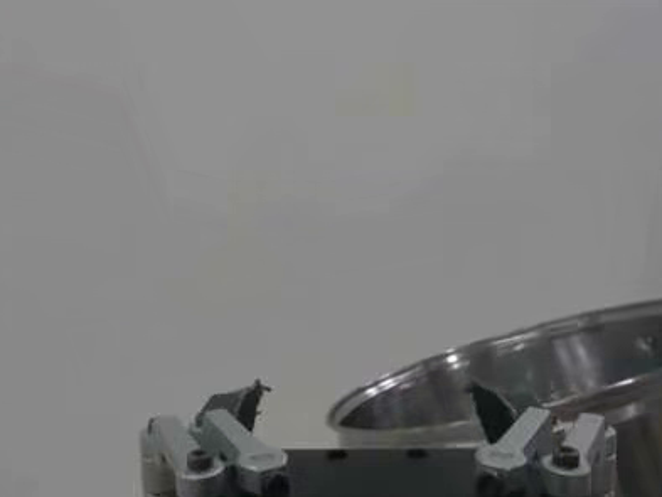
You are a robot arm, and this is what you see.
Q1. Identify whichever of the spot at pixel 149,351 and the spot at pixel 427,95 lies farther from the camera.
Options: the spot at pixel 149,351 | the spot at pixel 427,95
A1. the spot at pixel 427,95

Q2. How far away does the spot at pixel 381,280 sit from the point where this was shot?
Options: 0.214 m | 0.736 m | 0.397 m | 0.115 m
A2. 0.736 m

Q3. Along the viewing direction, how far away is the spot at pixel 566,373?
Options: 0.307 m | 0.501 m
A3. 0.501 m

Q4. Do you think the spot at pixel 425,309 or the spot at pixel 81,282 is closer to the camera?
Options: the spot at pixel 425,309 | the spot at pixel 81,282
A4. the spot at pixel 81,282

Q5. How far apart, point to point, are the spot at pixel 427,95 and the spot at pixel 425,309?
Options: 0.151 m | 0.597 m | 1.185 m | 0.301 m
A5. 0.301 m

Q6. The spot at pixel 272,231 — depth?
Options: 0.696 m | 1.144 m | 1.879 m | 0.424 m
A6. 0.696 m

